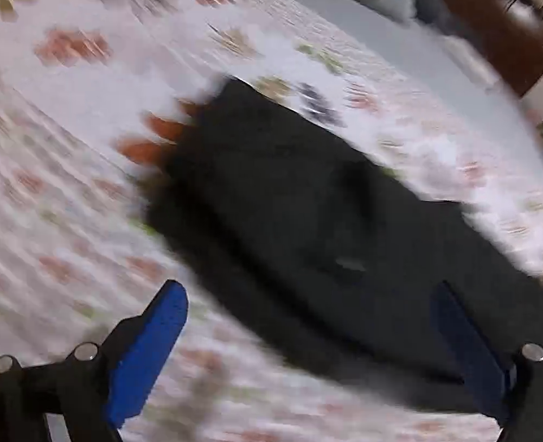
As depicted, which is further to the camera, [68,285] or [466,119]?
[466,119]

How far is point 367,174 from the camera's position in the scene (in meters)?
0.298

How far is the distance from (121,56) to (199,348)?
283mm

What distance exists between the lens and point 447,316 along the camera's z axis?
9.4 cm

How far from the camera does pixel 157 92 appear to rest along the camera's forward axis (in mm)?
288

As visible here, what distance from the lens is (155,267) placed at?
0.202m

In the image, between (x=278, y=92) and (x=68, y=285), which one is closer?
(x=68, y=285)

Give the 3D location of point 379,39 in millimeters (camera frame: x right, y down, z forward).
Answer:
(284, -489, 770)

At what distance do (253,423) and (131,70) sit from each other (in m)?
0.315

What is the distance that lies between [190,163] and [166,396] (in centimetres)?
14.3

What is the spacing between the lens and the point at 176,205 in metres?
0.202

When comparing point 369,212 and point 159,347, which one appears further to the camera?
point 369,212

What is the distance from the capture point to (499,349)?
0.221 ft

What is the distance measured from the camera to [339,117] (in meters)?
0.442

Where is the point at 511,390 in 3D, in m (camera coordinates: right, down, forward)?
(0.057, 0.044, 0.059)

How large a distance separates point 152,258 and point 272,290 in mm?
79

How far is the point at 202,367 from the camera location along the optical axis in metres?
0.182

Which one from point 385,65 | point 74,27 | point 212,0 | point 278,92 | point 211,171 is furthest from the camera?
point 385,65

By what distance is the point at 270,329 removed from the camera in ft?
0.663

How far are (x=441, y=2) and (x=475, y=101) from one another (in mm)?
626

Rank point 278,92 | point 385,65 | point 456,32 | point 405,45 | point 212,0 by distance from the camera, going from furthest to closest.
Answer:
point 456,32
point 405,45
point 385,65
point 212,0
point 278,92

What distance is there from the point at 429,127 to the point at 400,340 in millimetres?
515

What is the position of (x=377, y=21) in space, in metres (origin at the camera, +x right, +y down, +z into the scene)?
(0.318, -0.619, 0.869)
